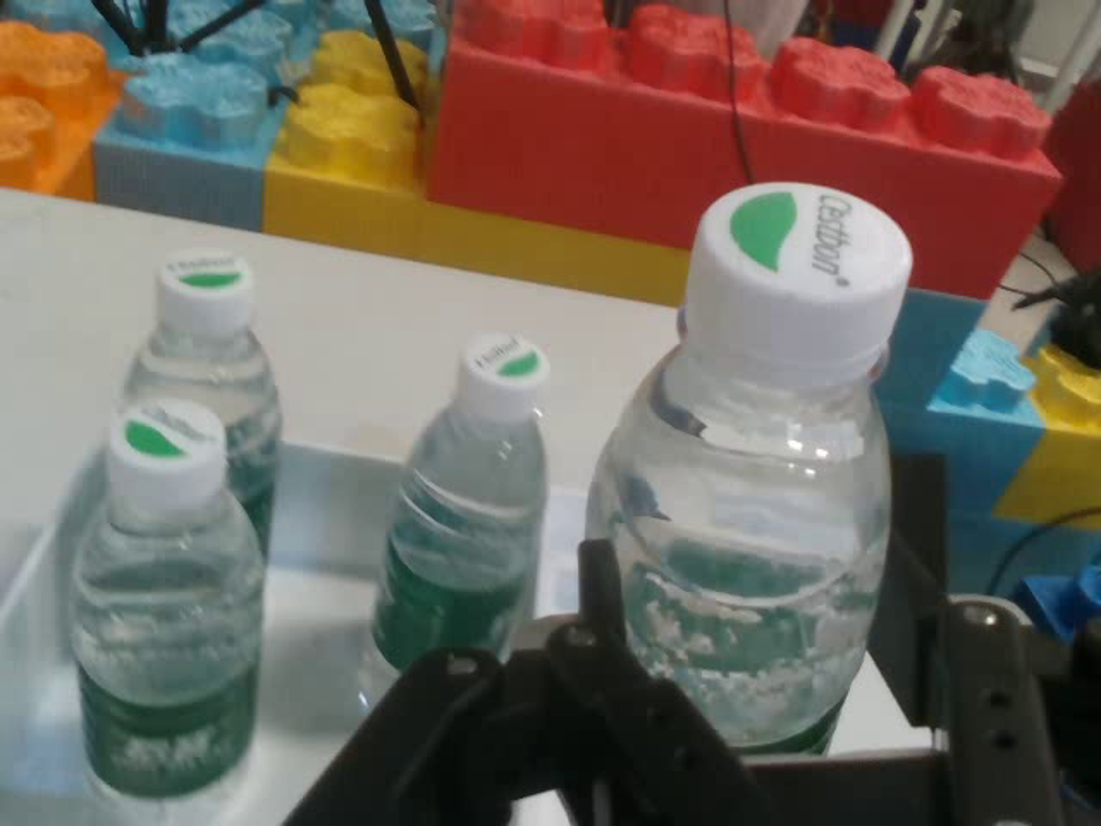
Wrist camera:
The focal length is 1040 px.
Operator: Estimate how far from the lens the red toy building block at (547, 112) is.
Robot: 95.5 centimeters.
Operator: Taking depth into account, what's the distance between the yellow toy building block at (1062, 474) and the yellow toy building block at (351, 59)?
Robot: 94.9 centimeters.
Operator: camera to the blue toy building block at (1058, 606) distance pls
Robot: 100.6 centimeters.
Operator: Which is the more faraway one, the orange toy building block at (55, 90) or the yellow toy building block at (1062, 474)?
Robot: The yellow toy building block.
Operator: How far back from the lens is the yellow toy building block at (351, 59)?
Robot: 108.4 centimeters.
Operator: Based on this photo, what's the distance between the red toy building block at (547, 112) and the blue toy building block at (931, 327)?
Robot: 48.3 centimeters.
